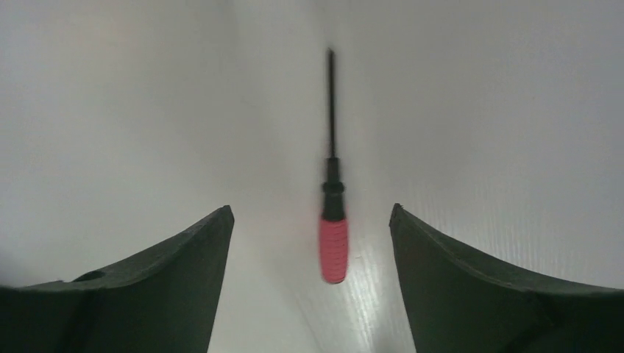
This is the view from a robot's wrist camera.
| closest to lens, the surface at (160, 296) or the screwdriver | surface at (160, 296) |
| farther from camera (the surface at (312, 70) vs the surface at (128, 275)) | surface at (312, 70) |
| which farther the surface at (277, 290) vs the surface at (54, 102) | surface at (277, 290) |
